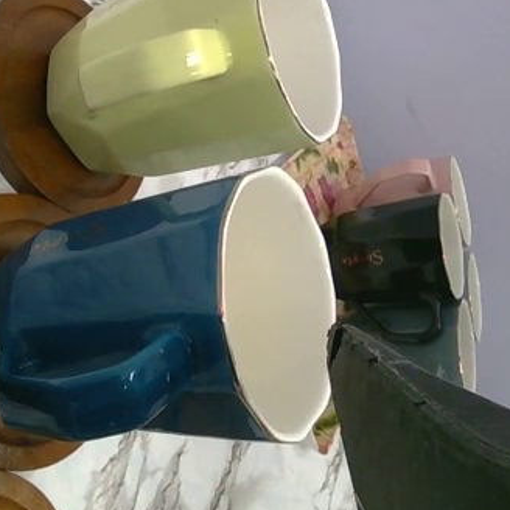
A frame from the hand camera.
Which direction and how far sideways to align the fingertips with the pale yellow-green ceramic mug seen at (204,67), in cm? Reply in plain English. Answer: The off-center distance of the pale yellow-green ceramic mug seen at (204,67) from the gripper centerline is 1.2 centimetres to the right.
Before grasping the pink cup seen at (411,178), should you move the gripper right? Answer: yes
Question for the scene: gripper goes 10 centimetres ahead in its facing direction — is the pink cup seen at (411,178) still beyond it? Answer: yes
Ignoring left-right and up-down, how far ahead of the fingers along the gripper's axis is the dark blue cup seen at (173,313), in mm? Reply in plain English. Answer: The gripper's remaining advance to be level with the dark blue cup seen at (173,313) is 10 millimetres.
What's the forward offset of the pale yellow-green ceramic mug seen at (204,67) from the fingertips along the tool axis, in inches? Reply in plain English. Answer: The axial distance from the jaws to the pale yellow-green ceramic mug seen at (204,67) is 3.3 inches.
